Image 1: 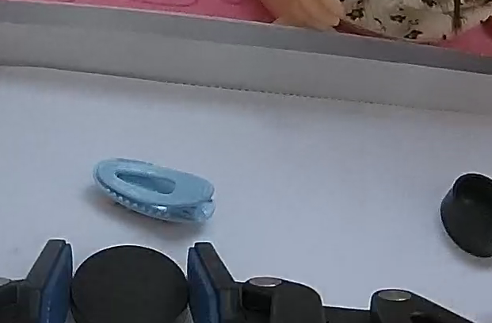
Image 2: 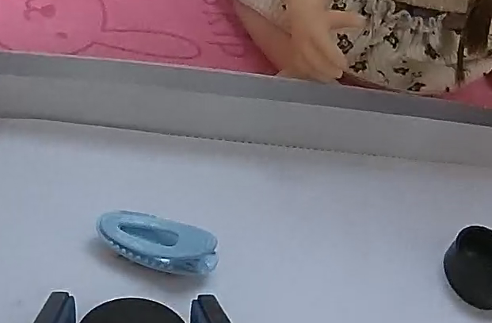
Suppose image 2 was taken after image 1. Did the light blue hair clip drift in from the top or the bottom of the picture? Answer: The top
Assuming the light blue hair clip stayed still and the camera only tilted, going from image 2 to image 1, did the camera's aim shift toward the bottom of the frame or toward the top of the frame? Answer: Toward the bottom of the frame
